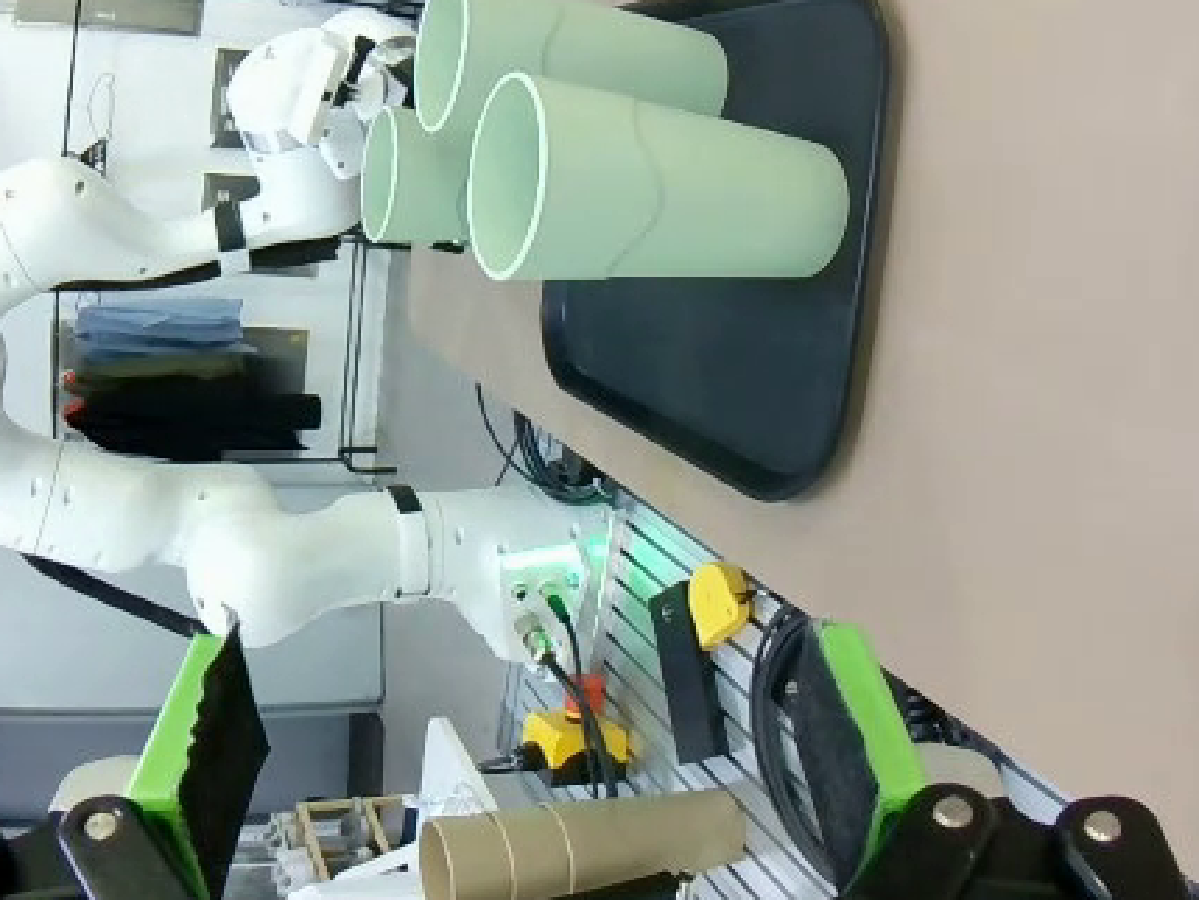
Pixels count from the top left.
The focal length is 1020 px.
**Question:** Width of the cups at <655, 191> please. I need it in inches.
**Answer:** 2.9 inches.

